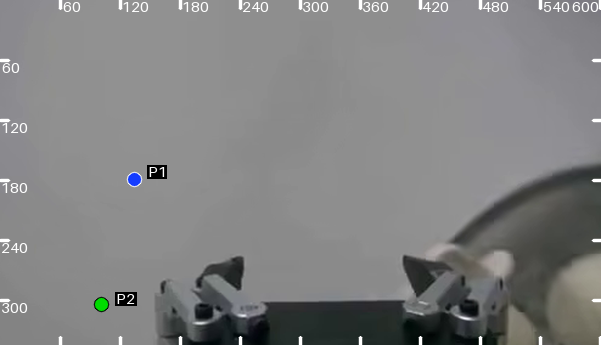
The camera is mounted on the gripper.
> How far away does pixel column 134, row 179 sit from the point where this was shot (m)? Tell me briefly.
The z-distance from the camera to pixel column 134, row 179 is 0.576 metres.
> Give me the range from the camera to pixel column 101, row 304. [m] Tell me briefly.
Pixel column 101, row 304 sits 0.568 metres from the camera.
